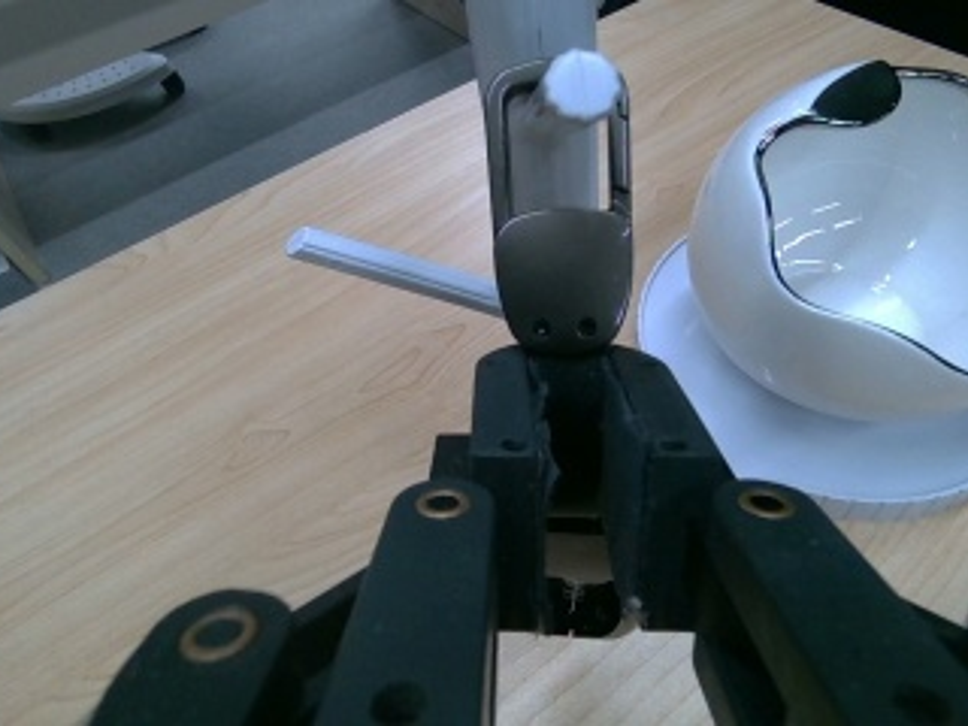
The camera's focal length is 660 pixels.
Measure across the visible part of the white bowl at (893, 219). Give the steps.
Actual size ≈ 12.0 cm
Edges: (890, 68), (890, 418)
Size in the image = 418 − 68 = 350 px
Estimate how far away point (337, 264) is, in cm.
13.3
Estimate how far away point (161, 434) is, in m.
0.310
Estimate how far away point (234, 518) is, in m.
0.280
